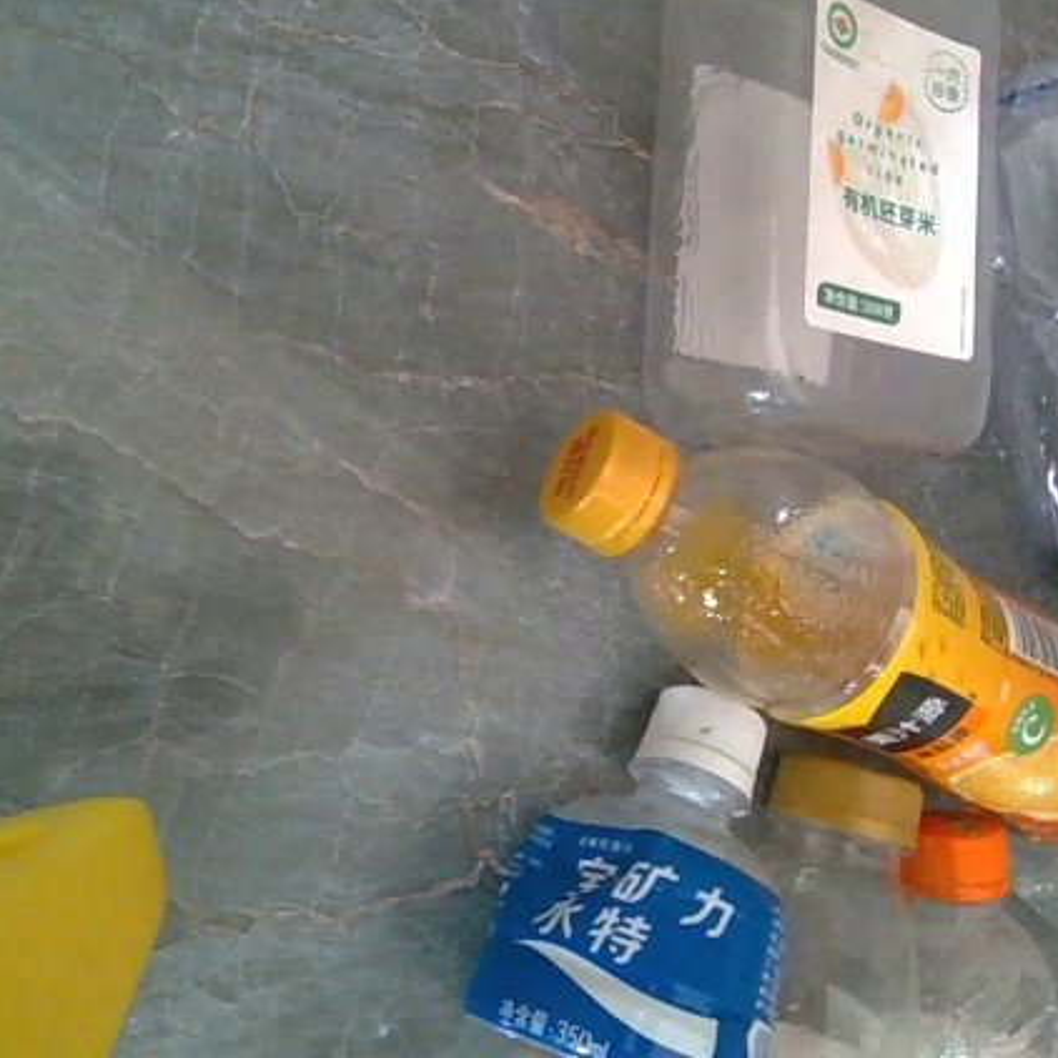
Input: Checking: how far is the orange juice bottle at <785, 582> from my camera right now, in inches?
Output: 9
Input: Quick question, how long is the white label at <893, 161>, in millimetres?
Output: 85
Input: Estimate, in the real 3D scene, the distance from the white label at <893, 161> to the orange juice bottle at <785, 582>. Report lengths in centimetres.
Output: 11
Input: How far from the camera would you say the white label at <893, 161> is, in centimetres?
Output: 25
